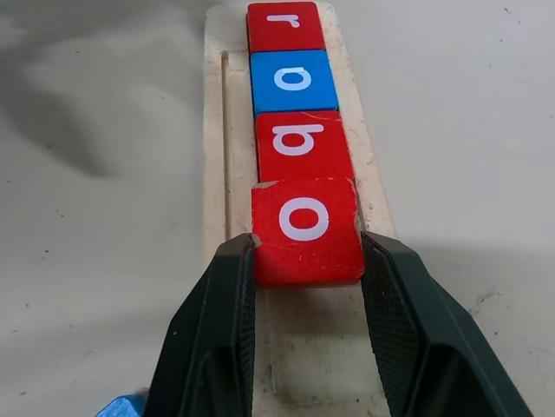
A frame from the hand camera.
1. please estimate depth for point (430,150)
Roughly 0.125 metres.
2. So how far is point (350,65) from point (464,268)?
The distance is about 0.092 metres.
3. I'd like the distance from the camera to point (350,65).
0.145 metres or so.
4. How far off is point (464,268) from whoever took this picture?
Looks like 0.106 metres.
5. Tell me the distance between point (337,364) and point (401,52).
Close to 0.130 metres.
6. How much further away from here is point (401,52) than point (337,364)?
0.058 metres behind.
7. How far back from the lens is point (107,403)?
0.089 metres from the camera.
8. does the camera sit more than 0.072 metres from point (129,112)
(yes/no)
yes
